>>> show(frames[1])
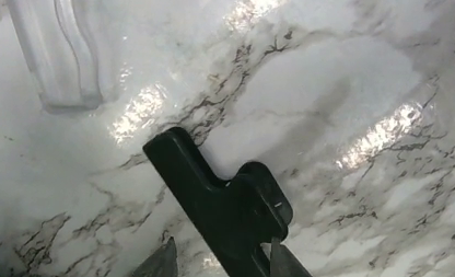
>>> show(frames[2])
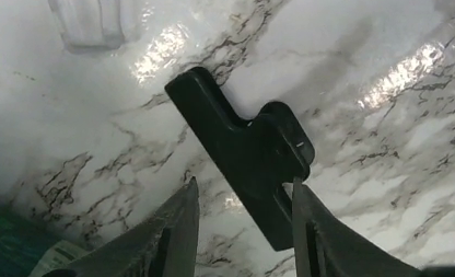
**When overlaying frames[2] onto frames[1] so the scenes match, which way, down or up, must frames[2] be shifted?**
down

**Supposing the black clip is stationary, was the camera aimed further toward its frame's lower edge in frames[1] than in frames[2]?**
no

